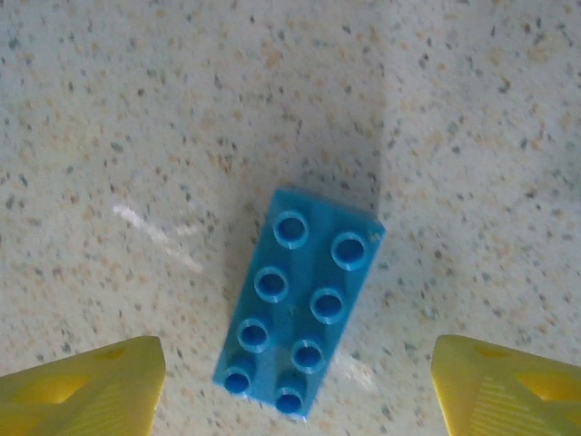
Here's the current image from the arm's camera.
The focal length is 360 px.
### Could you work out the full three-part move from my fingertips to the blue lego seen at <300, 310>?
The move is 0.001 m to the right, 0.008 m up and 0.008 m forward.

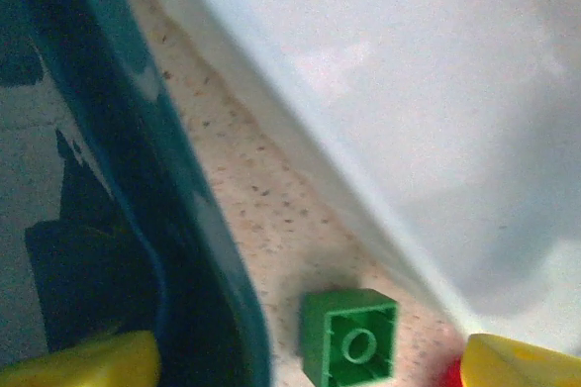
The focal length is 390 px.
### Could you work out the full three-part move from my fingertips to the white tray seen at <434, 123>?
The move is 0.055 m to the right, 0.030 m up and 0.105 m forward.

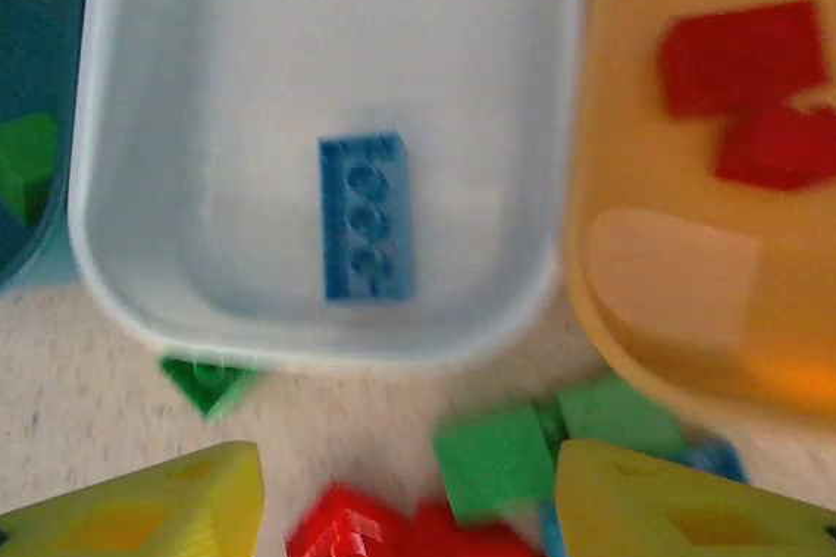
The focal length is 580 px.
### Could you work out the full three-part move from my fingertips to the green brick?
The move is 0.160 m to the left, 0.005 m up and 0.159 m forward.

